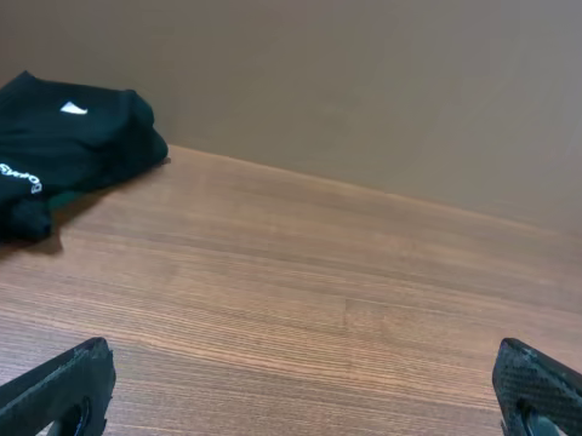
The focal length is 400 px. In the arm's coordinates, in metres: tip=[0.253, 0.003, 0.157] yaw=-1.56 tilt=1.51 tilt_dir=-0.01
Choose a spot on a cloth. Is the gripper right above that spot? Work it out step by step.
Cloth: at (57, 139)
Where the gripper would land: below the image
Gap right in the image ~ -0.249 m
Gap up in the image ~ 0.344 m
Image right, in the arm's axes = (cos(yaw), sin(yaw)) = (cos(-1.56), sin(-1.56)) = (0.011, -1.000)
Image up, in the arm's axes = (-sin(yaw), cos(yaw)) = (1.000, 0.011)
Move = gap right * image right + gap up * image up = -0.249 * (0.011, -1.000) + 0.344 * (1.000, 0.011) = (0.341, 0.253) m
Goal = tip + move = (0.253, 0.003) + (0.341, 0.253) = (0.594, 0.256) m
Distance to move = sqrt(0.341**2 + 0.253**2) = 0.425 m
Lined up (within 0.02 m)? 0.425 >= 0.02, so no
